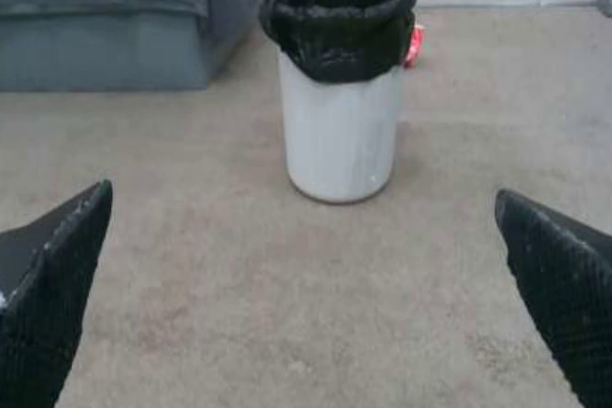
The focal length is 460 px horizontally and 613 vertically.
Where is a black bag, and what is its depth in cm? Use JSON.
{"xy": [340, 19], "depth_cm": 65.2}
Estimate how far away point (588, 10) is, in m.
1.512
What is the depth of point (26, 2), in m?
1.234
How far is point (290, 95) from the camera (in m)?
0.765
